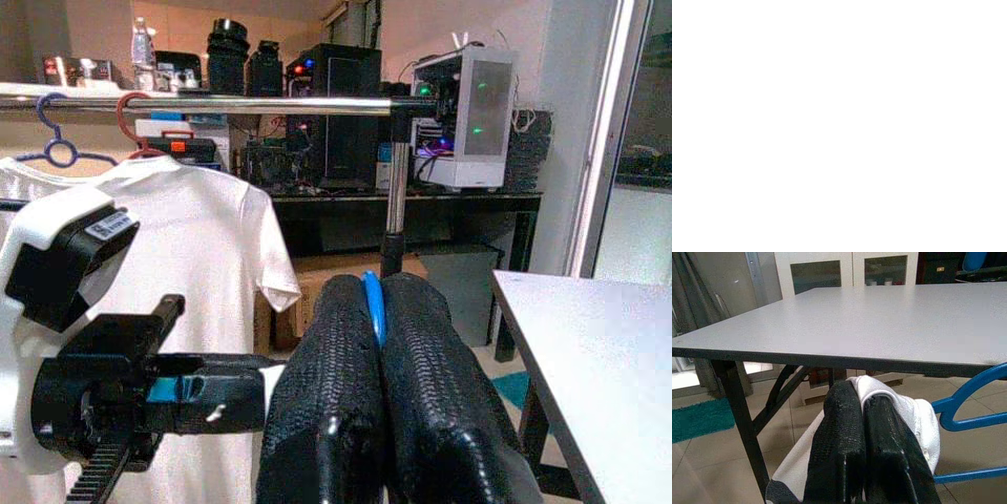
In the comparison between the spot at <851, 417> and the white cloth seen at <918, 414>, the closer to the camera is the spot at <851, 417>.
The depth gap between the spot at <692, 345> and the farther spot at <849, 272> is 70.9 cm.
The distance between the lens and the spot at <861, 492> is 6.2 cm.
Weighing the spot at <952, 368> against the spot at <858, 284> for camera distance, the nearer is the spot at <952, 368>.
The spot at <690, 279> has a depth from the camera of 108.0 cm.
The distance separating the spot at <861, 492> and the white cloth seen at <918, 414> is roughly 4.9 cm.
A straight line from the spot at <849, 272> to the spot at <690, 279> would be 81.4 cm long.
